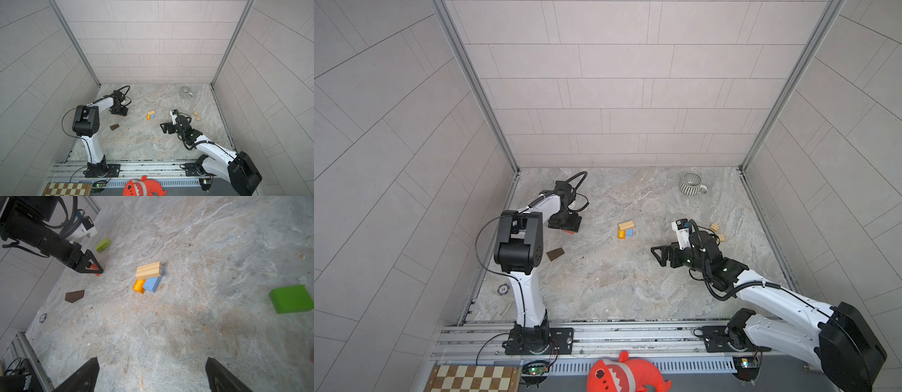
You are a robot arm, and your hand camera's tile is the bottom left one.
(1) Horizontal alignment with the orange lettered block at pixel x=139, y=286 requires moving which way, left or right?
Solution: The orange lettered block at pixel x=139, y=286? left.
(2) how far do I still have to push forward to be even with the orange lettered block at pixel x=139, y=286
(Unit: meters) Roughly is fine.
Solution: 0.19 meters ahead.
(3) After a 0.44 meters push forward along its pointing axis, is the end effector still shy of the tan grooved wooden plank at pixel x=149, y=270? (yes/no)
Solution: No
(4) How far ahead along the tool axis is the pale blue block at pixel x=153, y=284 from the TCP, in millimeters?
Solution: 178 millimeters in the pointing direction.
